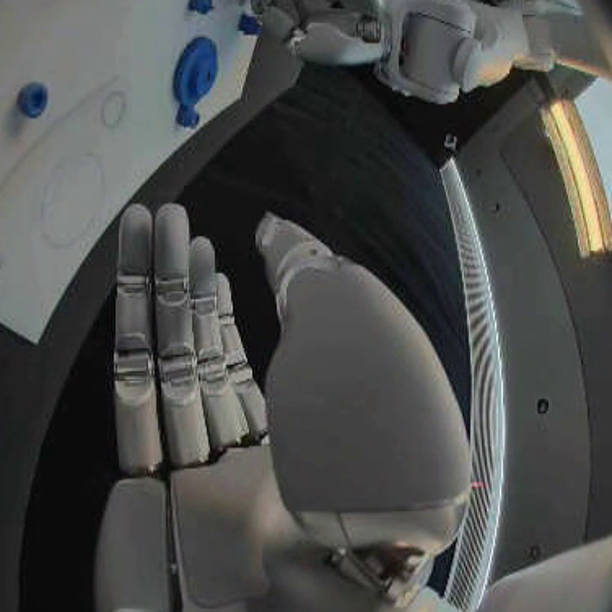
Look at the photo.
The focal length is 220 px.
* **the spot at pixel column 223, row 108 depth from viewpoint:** 27.9 centimeters.
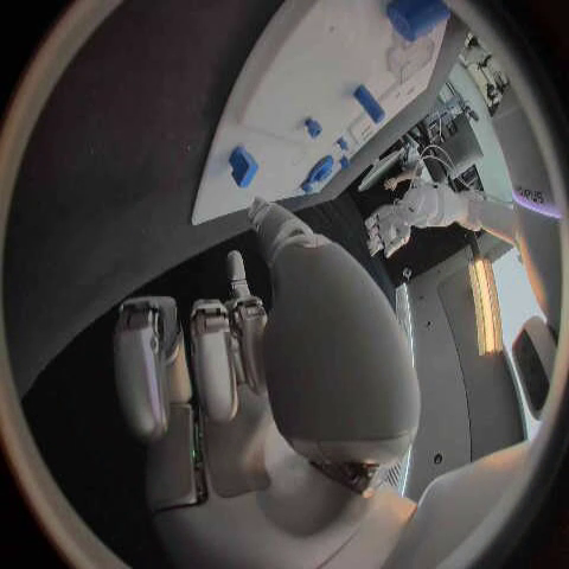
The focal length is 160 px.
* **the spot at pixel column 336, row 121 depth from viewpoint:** 16.5 centimeters.
